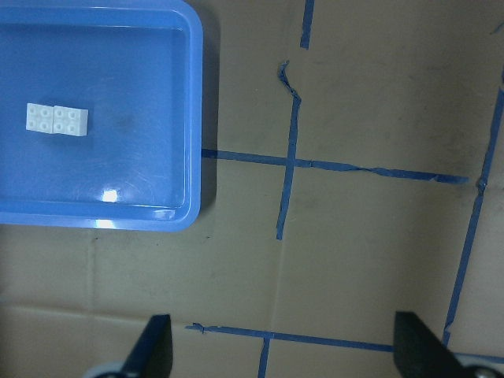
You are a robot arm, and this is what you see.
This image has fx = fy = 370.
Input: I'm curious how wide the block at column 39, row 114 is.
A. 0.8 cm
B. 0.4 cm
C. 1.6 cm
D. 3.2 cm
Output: D.
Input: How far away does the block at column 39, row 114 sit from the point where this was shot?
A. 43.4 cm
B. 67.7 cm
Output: A.
